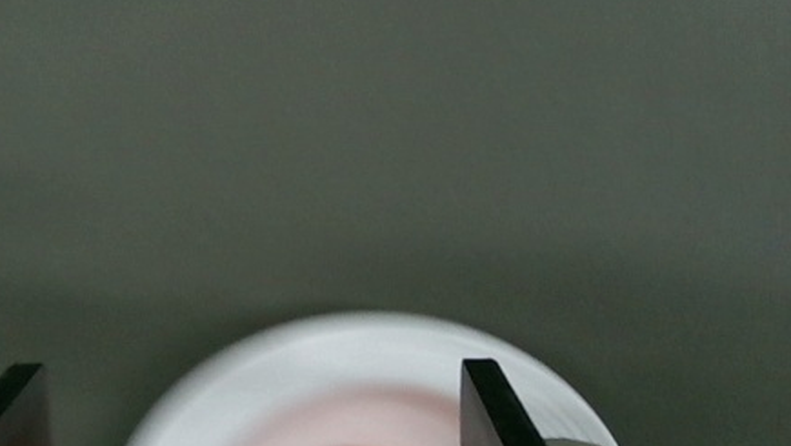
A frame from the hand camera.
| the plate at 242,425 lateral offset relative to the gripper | 1.4 centimeters to the left. |
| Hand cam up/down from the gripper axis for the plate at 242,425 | Down. |
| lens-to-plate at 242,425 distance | 28.6 centimeters. |
